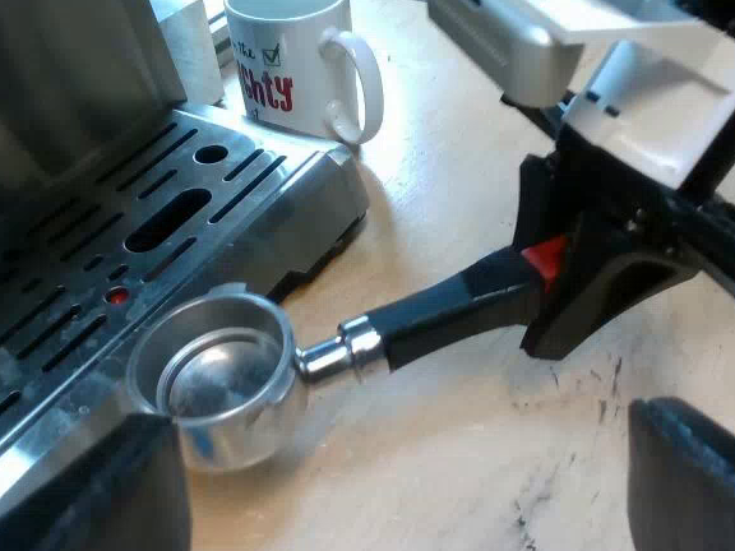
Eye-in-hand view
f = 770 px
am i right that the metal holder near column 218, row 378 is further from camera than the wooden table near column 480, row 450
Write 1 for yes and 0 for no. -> 0
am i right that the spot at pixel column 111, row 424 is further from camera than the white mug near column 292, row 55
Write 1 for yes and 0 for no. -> 0
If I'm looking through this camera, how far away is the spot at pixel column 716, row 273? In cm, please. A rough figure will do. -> around 26cm
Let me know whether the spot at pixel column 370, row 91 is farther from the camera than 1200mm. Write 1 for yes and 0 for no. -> 0
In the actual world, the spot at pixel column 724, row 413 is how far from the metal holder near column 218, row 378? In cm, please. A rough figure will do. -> around 23cm
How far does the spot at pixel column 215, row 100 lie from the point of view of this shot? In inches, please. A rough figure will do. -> around 23in
